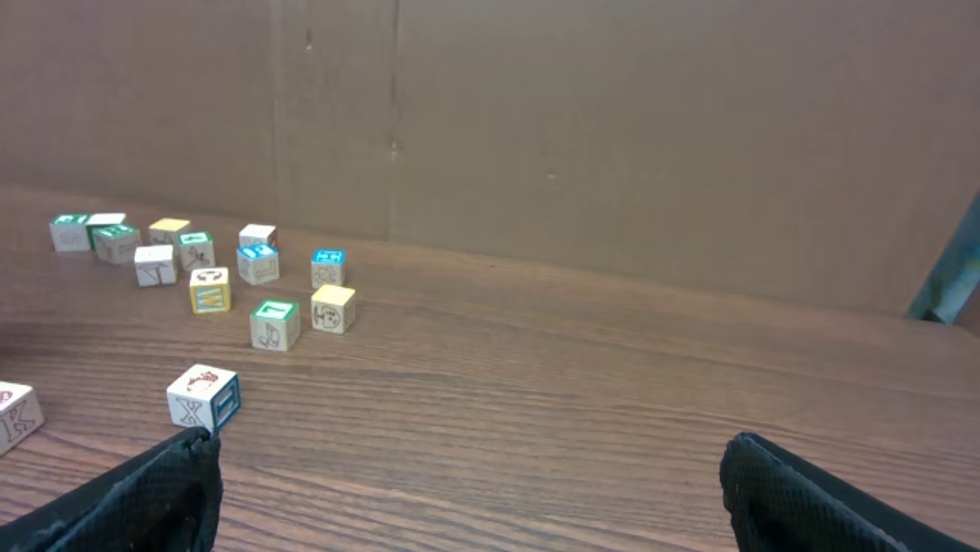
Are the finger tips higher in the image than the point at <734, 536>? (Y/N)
Y.
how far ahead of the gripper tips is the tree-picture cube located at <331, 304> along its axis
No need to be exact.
Still 31 centimetres.
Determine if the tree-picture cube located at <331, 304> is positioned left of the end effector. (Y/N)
Y
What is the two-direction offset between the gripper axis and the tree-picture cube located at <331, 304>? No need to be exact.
The gripper should go 14 centimetres to the left and 13 centimetres down.
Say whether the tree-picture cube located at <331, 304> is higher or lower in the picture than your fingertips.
In the picture, the tree-picture cube located at <331, 304> appears higher than the fingertips.
